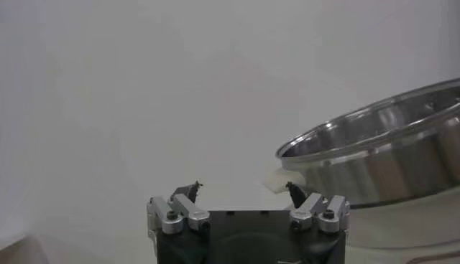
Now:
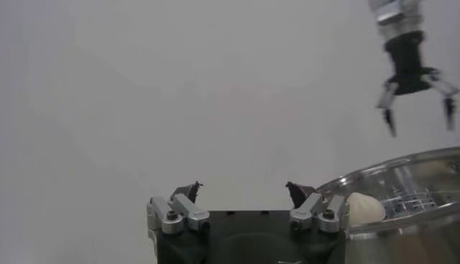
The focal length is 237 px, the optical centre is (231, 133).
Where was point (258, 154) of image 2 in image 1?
[245, 108]
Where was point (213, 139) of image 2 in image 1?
[199, 94]
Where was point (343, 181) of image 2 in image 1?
[328, 126]
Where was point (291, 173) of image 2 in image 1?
[278, 126]
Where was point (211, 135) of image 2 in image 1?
[197, 90]
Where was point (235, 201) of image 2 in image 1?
[223, 154]
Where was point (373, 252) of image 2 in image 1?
[351, 173]
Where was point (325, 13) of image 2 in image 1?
out of view
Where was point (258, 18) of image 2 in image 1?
out of view
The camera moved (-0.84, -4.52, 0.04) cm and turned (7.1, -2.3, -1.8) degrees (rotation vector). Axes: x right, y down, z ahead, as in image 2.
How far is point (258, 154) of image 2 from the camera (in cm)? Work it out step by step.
Same point in image 1: (245, 108)
Lens distortion: small
Without the rotation = (245, 108) rotated by (-7.1, 2.3, 1.8) degrees = (255, 138)
Disparity in y = 138 − 154 = -16 px
Pixels from centre = 138 − 133 = 5 px
Depth = (focal length × move down − pixels from centre × move ahead) ÷ disparity = (237 × (-4.52) − 5 × 0.04) ÷ (-16) = (-1071.24 − 0.2) ÷ (-16) = -1071.44 ÷ (-16) = 67.0 cm
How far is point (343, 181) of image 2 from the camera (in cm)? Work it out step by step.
Same point in image 1: (328, 126)
Lens distortion: small
Without the rotation = (328, 126) rotated by (-7.1, 2.3, 1.8) degrees = (340, 159)
Disparity in y = 159 − 181 = -22 px
Pixels from centre = 159 − 133 = 26 px
Depth = (focal length × move down − pixels from centre × move ahead) ÷ disparity = (237 × (-4.52) − 26 × 0.04) ÷ (-22) = (-1071.24 − 1.04) ÷ (-22) = -1072.28 ÷ (-22) = 48.7 cm
